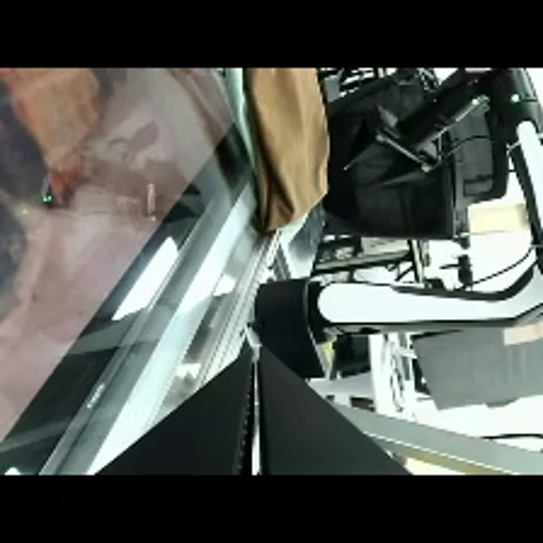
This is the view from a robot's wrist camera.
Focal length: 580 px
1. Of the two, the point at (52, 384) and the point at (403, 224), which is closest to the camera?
The point at (52, 384).
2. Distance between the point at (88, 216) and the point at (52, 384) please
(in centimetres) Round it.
About 14 cm.
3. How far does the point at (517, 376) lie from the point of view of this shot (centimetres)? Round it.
About 172 cm.
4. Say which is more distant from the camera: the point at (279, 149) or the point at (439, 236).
The point at (439, 236).
